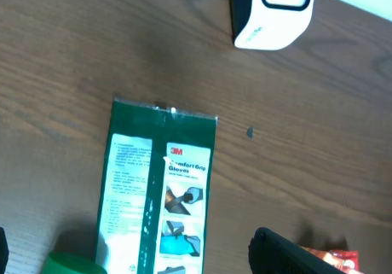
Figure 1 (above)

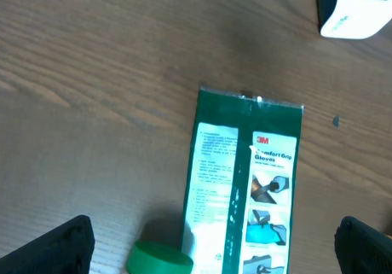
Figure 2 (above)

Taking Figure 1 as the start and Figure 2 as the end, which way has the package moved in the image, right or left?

right

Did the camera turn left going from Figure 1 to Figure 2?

yes

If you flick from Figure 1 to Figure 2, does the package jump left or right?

right

